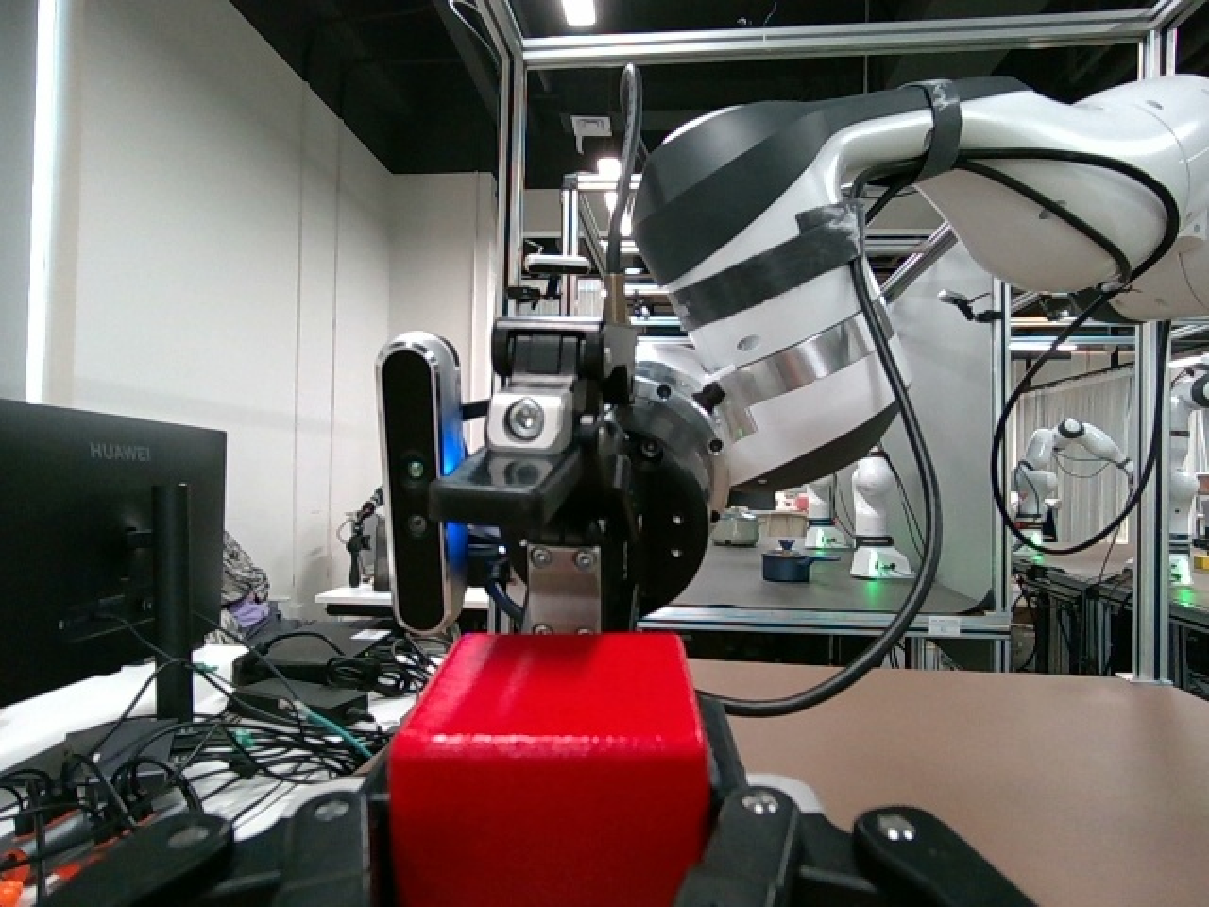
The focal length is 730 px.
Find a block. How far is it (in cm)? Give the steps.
Pixel: (550, 756)
Opposite edges: (388, 770), (709, 770)
Span in the image = 709 - 388 = 321 px
True span ≈ 4.8 cm
Depth = focal length × true span / span in the image = 730 × 4.8 / 321 = 10.9 cm
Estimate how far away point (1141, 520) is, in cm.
129.6
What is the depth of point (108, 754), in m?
0.760
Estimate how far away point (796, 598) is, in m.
2.166
